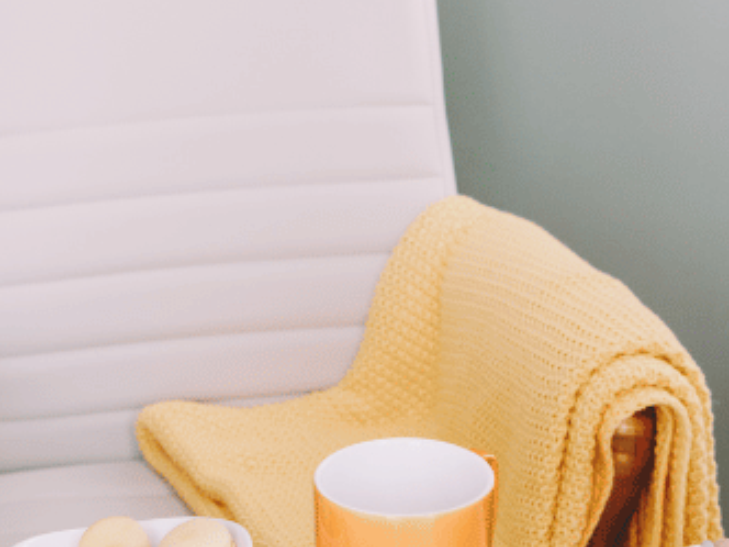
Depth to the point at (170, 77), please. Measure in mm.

1520 mm

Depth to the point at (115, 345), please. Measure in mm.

1561 mm

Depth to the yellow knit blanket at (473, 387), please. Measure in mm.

1431 mm

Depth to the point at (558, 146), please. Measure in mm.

1770 mm

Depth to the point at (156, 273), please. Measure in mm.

1551 mm

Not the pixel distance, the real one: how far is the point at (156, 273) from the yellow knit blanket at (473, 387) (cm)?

29.3 cm

